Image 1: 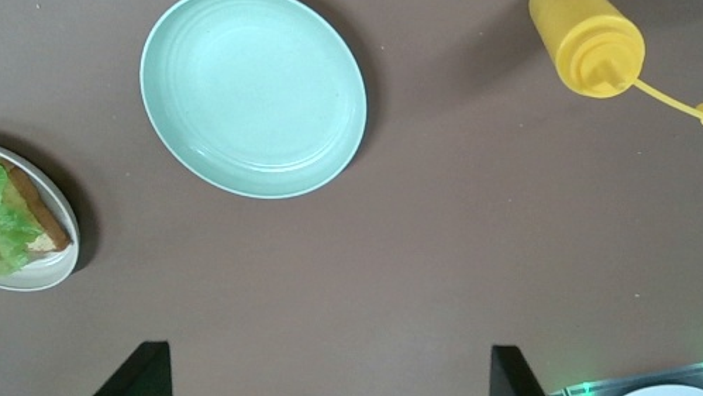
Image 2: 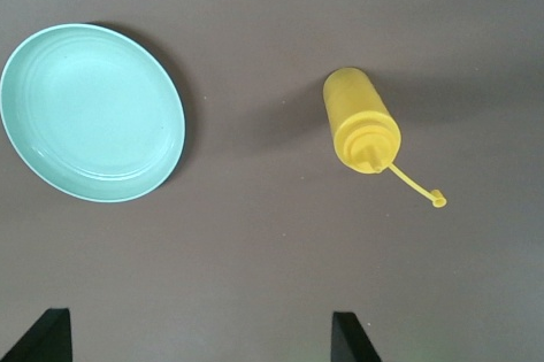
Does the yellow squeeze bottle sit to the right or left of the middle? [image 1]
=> Right.
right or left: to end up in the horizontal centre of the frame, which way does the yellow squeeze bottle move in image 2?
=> Left.
